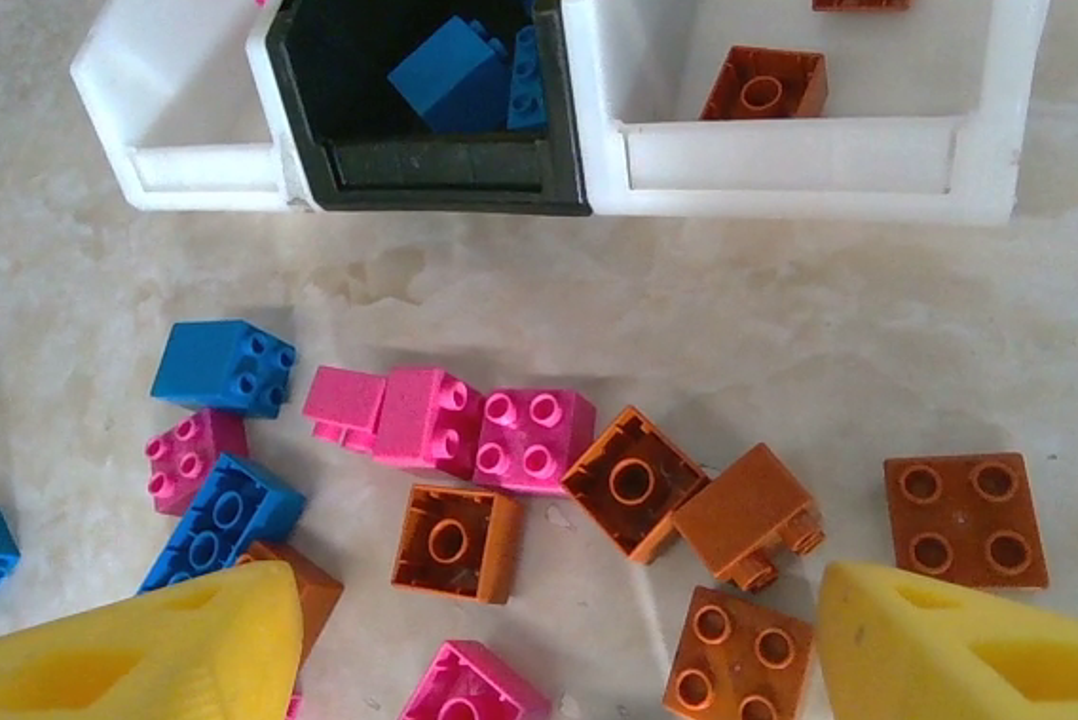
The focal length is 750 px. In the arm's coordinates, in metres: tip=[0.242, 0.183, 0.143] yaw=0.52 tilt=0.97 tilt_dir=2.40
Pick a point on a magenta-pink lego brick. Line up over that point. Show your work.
Magenta-pink lego brick: pixel (536, 434)
Spot straight below the gripper: (742, 639)
Error right in the picture: about -0.057 m
Error up in the picture: about 0.061 m
Picture right, in the arm's axes = (cos(yaw), sin(yaw)) = (cos(0.52), sin(0.52)) = (0.868, 0.497)
Picture up, in the arm's axes = (-sin(yaw), cos(yaw)) = (-0.497, 0.868)
Move = error right * picture right + error up * picture up = -0.057 * (0.868, 0.497) + 0.061 * (-0.497, 0.868) = (-0.080, 0.025) m
Target = tip + move = (0.242, 0.183) + (-0.080, 0.025) = (0.162, 0.208) m
Distance to move = sqrt((-0.080)^2 + 0.025^2) = 0.084 m
Already lined up (within 0.02 m)? 0.084 >= 0.02, so no
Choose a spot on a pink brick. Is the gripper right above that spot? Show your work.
Pink brick: pixel (185, 453)
Spot straight below the gripper: (742, 639)
Error right in the picture: about -0.208 m
Error up in the picture: about 0.072 m
Picture right, in the arm's axes = (cos(yaw), sin(yaw)) = (cos(0.52), sin(0.52)) = (0.868, 0.497)
Picture up, in the arm's axes = (-sin(yaw), cos(yaw)) = (-0.497, 0.868)
Move = error right * picture right + error up * picture up = -0.208 * (0.868, 0.497) + 0.072 * (-0.497, 0.868) = (-0.216, -0.041) m
Target = tip + move = (0.242, 0.183) + (-0.216, -0.041) = (0.026, 0.142) m
Distance to move = sqrt((-0.216)^2 + (-0.041)^2) = 0.220 m
Lined up (within 0.02 m)? 0.220 >= 0.02, so no
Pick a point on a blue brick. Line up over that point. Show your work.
Blue brick: pixel (226, 365)
Spot straight below the gripper: (742, 639)
Error right in the picture: about -0.180 m
Error up in the picture: about 0.100 m
Picture right, in the arm's axes = (cos(yaw), sin(yaw)) = (cos(0.52), sin(0.52)) = (0.868, 0.497)
Picture up, in the arm's axes = (-sin(yaw), cos(yaw)) = (-0.497, 0.868)
Move = error right * picture right + error up * picture up = -0.180 * (0.868, 0.497) + 0.100 * (-0.497, 0.868) = (-0.206, -0.003) m
Target = tip + move = (0.242, 0.183) + (-0.206, -0.003) = (0.036, 0.180) m
Distance to move = sqrt((-0.206)^2 + (-0.003)^2) = 0.206 m
Already lined up (within 0.02 m)? 0.206 >= 0.02, so no
